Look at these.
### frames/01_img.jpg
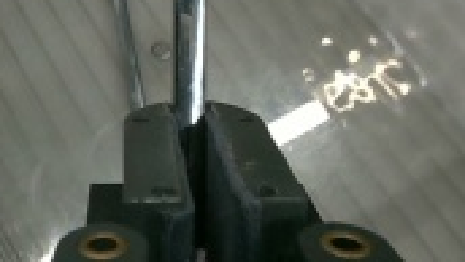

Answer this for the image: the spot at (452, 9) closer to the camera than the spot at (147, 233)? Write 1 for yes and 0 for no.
0
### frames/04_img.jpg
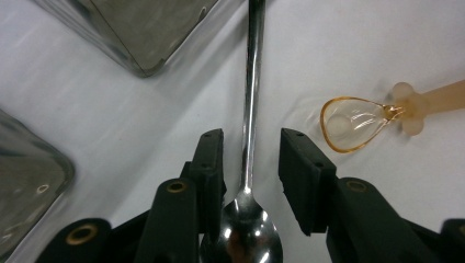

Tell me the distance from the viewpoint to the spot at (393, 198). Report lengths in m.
Approximately 0.119 m.
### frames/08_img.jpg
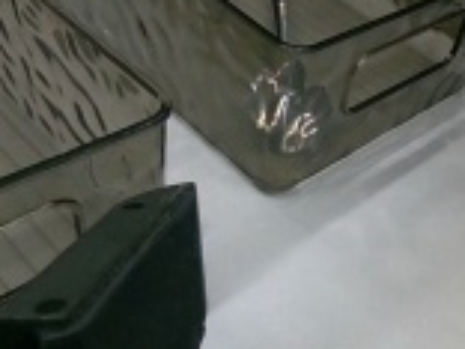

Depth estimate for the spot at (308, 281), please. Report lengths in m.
Its depth is about 0.251 m.
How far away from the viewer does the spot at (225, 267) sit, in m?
Approximately 0.256 m.
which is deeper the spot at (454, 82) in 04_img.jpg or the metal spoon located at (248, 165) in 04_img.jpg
The spot at (454, 82) in 04_img.jpg lies farther out.
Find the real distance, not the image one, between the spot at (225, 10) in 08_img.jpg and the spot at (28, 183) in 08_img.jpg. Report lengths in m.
That's roughly 0.105 m.
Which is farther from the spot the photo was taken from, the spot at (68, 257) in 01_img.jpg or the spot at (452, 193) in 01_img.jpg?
the spot at (452, 193) in 01_img.jpg
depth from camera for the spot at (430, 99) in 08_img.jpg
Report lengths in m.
Roughly 0.328 m.
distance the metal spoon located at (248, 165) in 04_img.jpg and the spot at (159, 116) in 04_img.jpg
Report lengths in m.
I'd say 0.050 m.
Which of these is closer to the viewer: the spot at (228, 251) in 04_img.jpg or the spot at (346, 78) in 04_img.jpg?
The nearer one is the spot at (228, 251) in 04_img.jpg.
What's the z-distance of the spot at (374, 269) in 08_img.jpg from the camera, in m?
0.256 m.
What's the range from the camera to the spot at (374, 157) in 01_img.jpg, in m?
0.203 m from the camera.
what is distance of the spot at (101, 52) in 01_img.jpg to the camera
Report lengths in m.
Maybe 0.205 m.
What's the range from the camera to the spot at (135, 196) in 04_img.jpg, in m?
The camera is 0.113 m from the spot at (135, 196) in 04_img.jpg.
